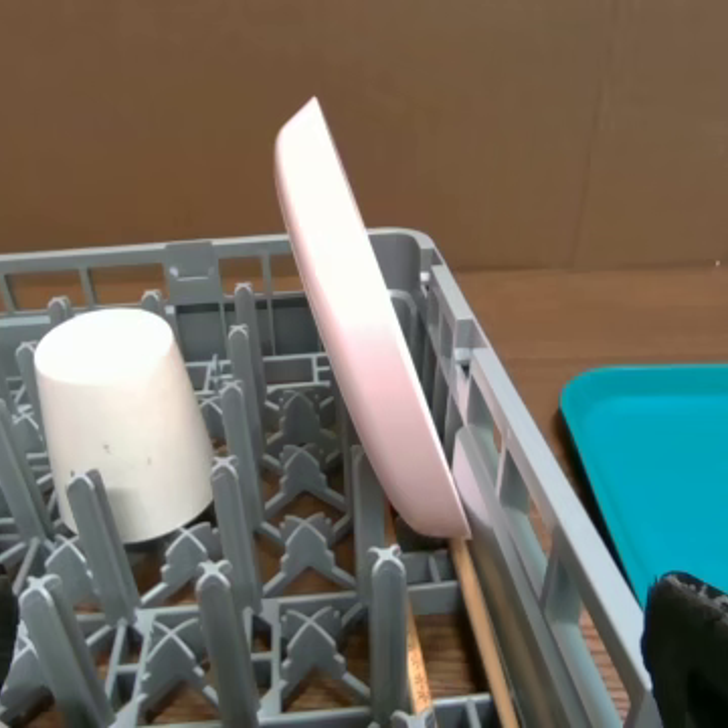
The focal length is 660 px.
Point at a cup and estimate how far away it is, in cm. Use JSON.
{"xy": [118, 401], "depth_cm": 25.6}
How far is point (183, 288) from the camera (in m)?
0.421
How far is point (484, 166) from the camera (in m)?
0.551
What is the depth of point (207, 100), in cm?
53.1
